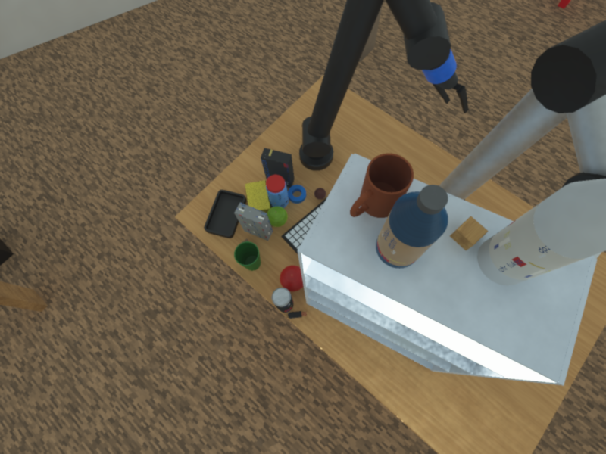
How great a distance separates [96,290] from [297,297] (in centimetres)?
150.1

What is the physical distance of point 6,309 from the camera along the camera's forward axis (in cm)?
200.7

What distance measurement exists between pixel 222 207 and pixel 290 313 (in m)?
0.429

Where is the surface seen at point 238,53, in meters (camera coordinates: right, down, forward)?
(-0.474, -1.289, 2.619)

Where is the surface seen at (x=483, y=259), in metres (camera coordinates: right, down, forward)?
(0.266, 0.047, 0.521)

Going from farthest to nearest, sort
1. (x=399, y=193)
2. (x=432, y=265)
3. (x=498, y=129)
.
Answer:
(x=498, y=129), (x=432, y=265), (x=399, y=193)

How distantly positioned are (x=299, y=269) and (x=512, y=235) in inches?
26.96

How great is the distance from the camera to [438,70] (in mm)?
841

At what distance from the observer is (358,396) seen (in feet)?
5.864

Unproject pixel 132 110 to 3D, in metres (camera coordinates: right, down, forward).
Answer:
(-1.188, -0.812, 2.468)

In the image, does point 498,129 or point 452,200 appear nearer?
point 452,200

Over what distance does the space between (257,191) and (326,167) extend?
25.8 centimetres

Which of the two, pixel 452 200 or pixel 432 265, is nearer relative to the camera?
pixel 432 265

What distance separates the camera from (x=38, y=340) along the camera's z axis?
6.366 ft

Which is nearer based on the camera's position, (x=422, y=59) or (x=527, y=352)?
(x=527, y=352)

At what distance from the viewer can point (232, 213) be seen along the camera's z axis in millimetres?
1199

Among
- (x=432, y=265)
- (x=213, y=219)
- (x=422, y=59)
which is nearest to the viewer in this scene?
(x=432, y=265)

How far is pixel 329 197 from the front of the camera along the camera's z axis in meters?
0.585

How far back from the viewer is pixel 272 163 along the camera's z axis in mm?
1103

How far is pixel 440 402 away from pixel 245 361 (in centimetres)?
114.3

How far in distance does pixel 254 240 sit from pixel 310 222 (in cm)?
19.3

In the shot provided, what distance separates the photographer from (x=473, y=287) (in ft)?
1.726

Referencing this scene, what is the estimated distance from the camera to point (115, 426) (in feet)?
5.838
